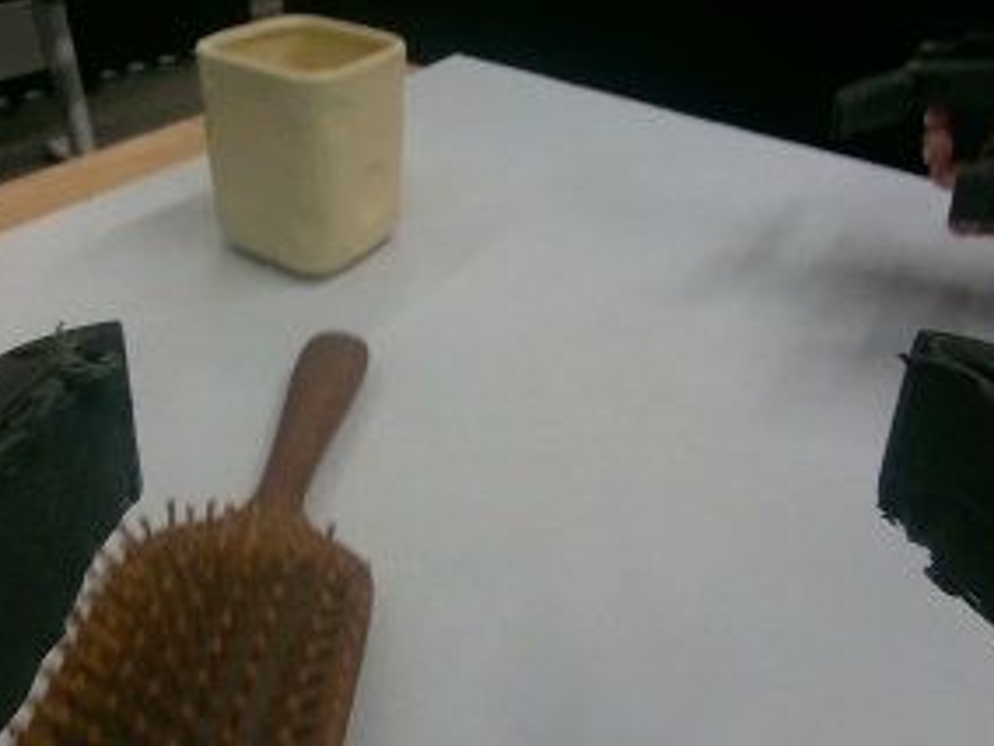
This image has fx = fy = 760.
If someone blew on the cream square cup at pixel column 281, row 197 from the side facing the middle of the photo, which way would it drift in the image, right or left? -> left
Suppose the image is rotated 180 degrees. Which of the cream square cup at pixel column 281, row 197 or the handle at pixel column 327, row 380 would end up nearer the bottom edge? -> the cream square cup
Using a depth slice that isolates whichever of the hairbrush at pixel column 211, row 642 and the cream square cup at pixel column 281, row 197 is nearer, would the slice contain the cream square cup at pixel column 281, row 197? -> no
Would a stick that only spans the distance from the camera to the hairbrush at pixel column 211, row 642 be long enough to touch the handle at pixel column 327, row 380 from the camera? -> no
